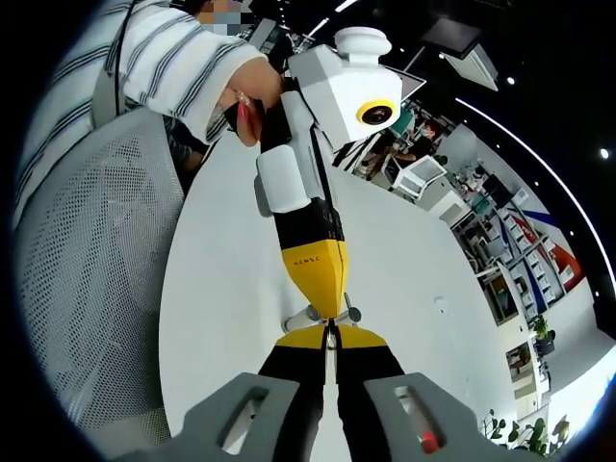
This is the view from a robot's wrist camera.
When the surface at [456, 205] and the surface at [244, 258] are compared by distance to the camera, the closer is the surface at [244, 258].
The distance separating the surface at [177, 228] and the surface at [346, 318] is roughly 25.1 cm.
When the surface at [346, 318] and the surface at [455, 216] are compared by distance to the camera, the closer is the surface at [346, 318].
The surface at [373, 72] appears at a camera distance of 8.8 cm.
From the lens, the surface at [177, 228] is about 23.3 cm away.
